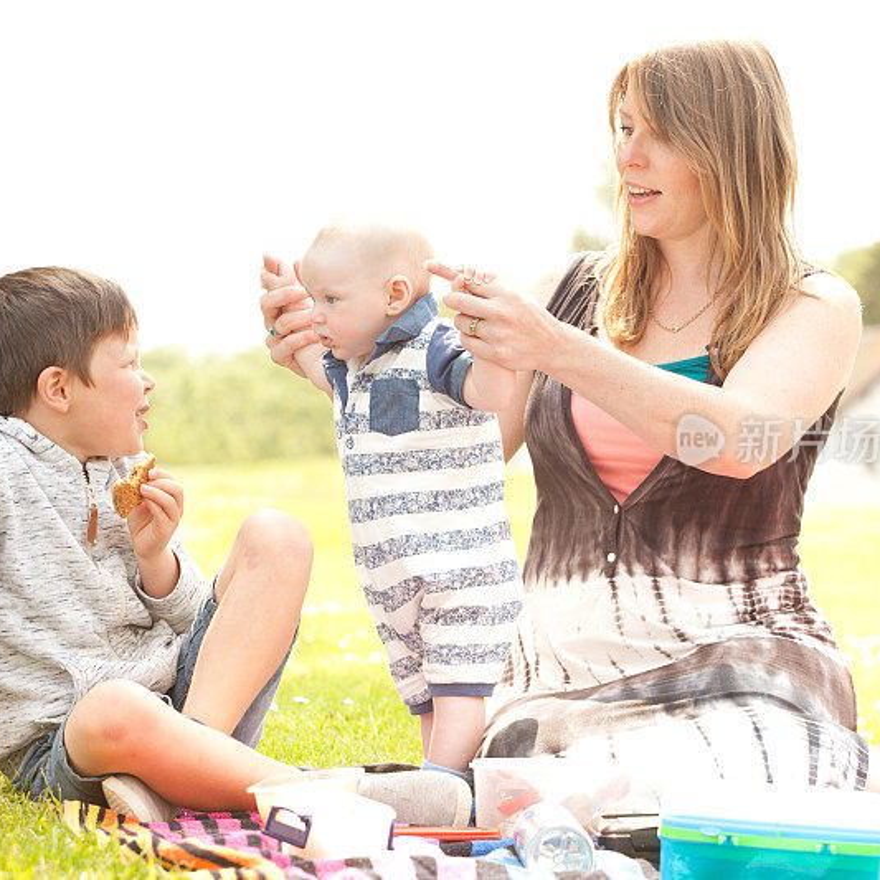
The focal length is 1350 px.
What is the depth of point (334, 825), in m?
2.21
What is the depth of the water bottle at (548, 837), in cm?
216.2
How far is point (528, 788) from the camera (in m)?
2.40
